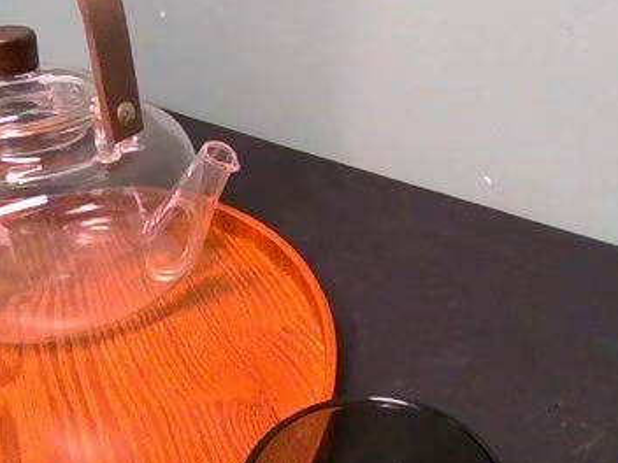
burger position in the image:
no burger visible
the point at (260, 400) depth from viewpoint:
268 millimetres
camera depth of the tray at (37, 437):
257 millimetres
